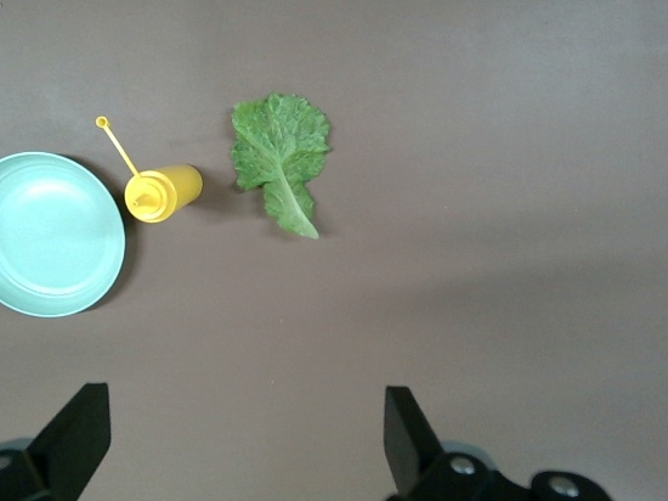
Report fingertip-to-leaf @ (281,147) range. Report lengths in centimeters. Number only. 40.0
